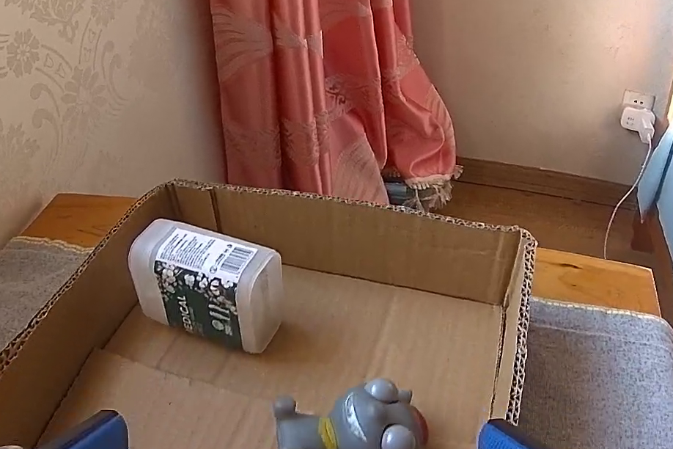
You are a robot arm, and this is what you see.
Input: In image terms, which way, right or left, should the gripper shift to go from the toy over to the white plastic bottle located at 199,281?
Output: left
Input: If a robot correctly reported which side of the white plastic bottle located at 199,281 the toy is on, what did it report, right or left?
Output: right
